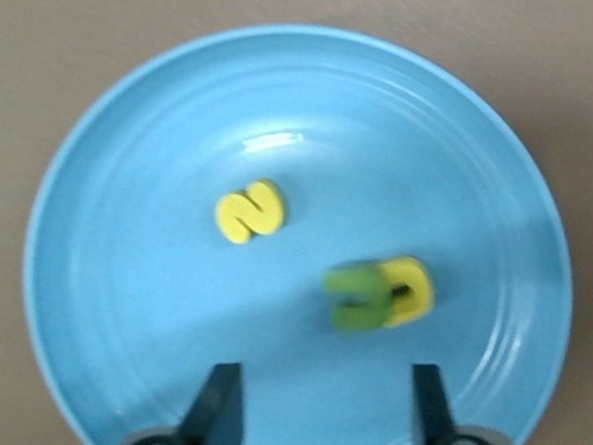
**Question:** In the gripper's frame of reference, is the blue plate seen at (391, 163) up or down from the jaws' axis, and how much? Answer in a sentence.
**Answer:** Shift 5.8 cm up.

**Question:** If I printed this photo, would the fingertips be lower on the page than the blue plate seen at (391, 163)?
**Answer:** Yes.

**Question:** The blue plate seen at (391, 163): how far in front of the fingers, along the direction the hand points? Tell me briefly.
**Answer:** Approximately 6.9 cm.

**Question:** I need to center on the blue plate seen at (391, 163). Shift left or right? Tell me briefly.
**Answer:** Right for the blue plate seen at (391, 163).

